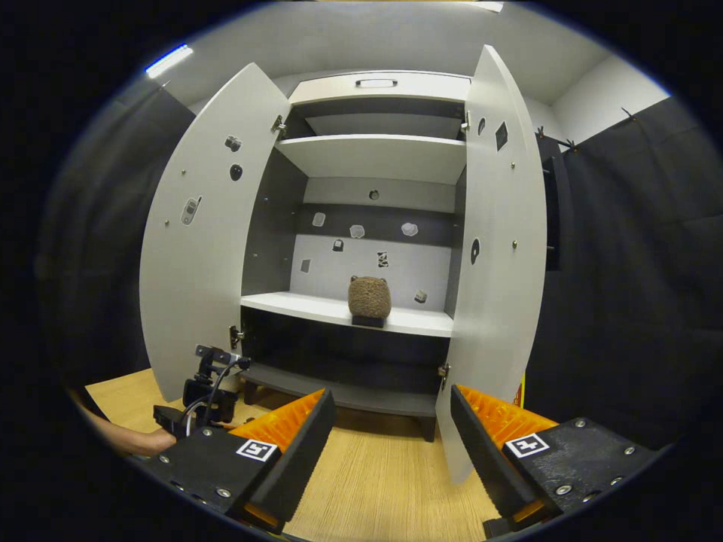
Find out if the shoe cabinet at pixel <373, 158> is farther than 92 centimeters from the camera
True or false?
false
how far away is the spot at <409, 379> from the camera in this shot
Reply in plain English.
52.8 centimeters or so.
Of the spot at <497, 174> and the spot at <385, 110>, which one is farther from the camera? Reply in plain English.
The spot at <385, 110> is farther.
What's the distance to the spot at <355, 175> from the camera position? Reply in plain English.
It's roughly 73.3 centimeters from the lens.
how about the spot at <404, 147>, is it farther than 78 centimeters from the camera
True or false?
false
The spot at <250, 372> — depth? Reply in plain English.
Estimated at 46.9 centimeters.
